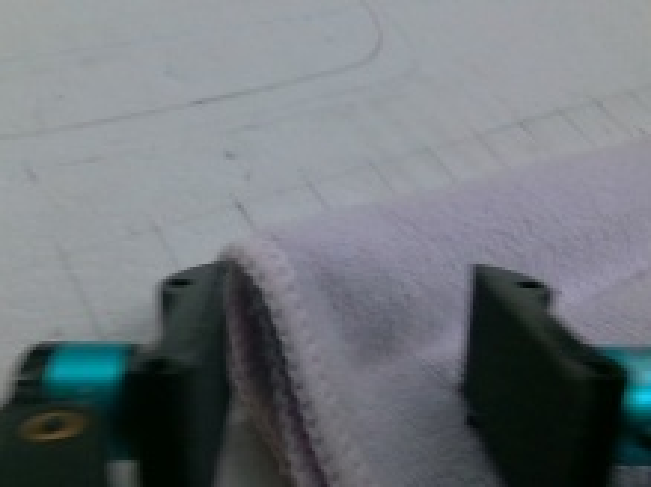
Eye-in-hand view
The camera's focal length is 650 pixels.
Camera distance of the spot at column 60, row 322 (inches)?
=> 4.4 in
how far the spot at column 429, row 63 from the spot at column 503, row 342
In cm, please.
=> 13.1 cm
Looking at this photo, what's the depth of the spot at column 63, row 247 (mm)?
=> 121 mm
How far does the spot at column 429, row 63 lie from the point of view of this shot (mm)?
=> 202 mm
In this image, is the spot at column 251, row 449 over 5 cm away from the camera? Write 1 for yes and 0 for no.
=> 1
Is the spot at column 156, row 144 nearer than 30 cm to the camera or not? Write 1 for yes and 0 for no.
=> 1
